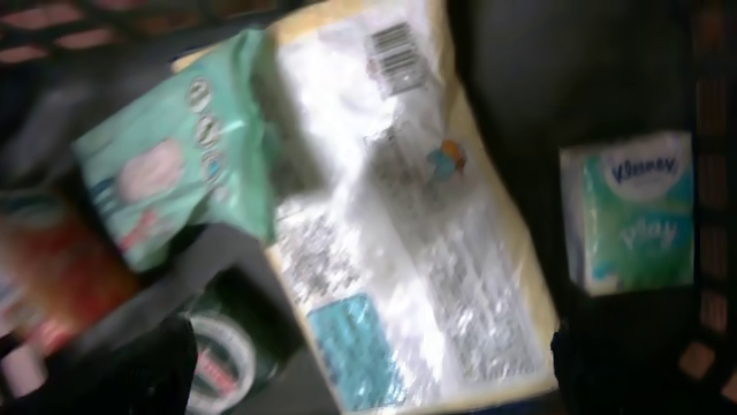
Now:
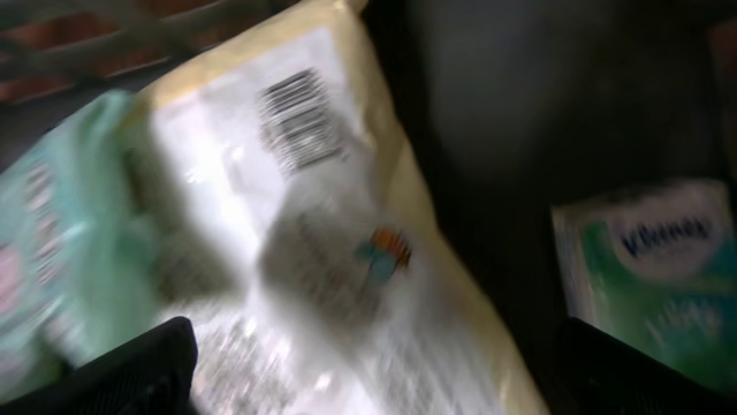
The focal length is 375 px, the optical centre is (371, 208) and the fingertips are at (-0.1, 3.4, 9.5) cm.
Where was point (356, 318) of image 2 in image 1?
[418, 210]
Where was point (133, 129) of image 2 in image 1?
[266, 58]
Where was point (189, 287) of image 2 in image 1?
[289, 184]
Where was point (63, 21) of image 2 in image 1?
out of view
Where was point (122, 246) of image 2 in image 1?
[264, 141]
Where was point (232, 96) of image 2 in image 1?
[345, 37]
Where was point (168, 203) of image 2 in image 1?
[284, 116]
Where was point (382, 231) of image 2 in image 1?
[447, 143]
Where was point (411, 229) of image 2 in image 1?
[466, 145]
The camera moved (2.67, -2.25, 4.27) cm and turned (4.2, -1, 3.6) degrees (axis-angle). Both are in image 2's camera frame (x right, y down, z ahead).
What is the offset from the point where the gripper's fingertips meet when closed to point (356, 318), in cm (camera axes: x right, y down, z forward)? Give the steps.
In image 1: (418, 210)
Lens distortion: small
Without the rotation = (418, 210) rotated by (-4.2, 1, -3.6) degrees = (426, 234)
Parallax in y = 234 - 318 = -84 px
Pixels from centre = 234 - 208 = 26 px
Depth = (focal length · move down - pixels from centre · move ahead) / parallax = (375 · (-2.25) - 26 · 4.27) / (-84) = (-843.75 - 111.02) / (-84) = -954.77 / (-84) = 11.4 cm
Right of the camera = (x - centre x) · depth / focal length = (356 - 371) · 11.4 / 375 = -0.5 cm
Down from the camera = (y - centre y) · depth / focal length = (318 - 208) · 11.4 / 375 = 3.3 cm
Offset = (right, down, depth) - fingertips = (-0.5, 3.3, 11.4) - (-0.1, 3.4, 9.5) = (-0.4, -0.1, 1.9) cm
Between the fingers? no
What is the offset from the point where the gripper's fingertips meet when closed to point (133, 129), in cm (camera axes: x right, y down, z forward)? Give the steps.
In image 1: (266, 58)
Lens distortion: small
Without the rotation = (266, 58) rotated by (-4.2, 1, -3.6) degrees = (268, 96)
Parallax in x = 268 - 133 = 135 px
Pixels from centre = 268 - 371 = -103 px
Depth = (focal length · move right - pixels from centre · move ahead) / parallax = (375 · 2.67 - (-103) · 4.27) / 135 = (1001.25 - (-439.81)) / 135 = 1441.06 / 135 = 10.7 cm
Right of the camera = (x - centre x) · depth / focal length = (133 - 371) · 10.7 / 375 = -6.8 cm
Down from the camera = (y - centre y) · depth / focal length = (129 - 208) · 10.7 / 375 = -2.3 cm
Offset = (right, down, depth) - fingertips = (-6.8, -2.3, 10.7) - (-0.1, 3.4, 9.5) = (-6.7, -5.7, 1.2) cm
Between the fingers? no
